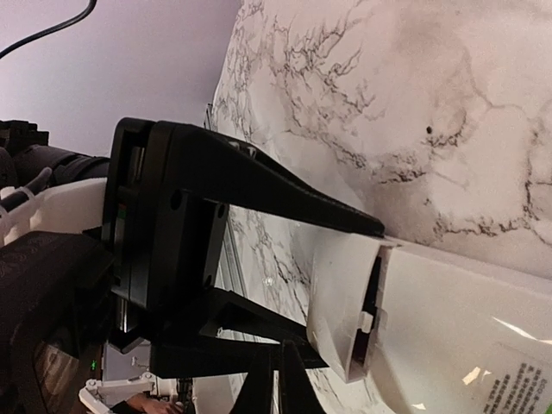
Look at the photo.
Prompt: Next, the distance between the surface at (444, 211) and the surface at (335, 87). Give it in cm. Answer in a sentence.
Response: The surface at (335, 87) lies at a distance from the surface at (444, 211) of about 10.0 centimetres.

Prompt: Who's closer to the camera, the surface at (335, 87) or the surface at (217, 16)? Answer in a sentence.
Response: Looking at the surface at (335, 87) and the surface at (217, 16), the camera sits closer to the surface at (335, 87).

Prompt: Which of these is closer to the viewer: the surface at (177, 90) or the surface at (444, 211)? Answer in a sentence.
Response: Between the surface at (177, 90) and the surface at (444, 211), the one more in the foreground is the surface at (444, 211).

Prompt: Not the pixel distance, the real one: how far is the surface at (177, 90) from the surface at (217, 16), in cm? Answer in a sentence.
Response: The straight-line distance between the surface at (177, 90) and the surface at (217, 16) is 18.1 centimetres.

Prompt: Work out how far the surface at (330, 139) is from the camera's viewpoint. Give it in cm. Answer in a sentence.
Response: In this image, the depth of the surface at (330, 139) is roughly 15.8 centimetres.

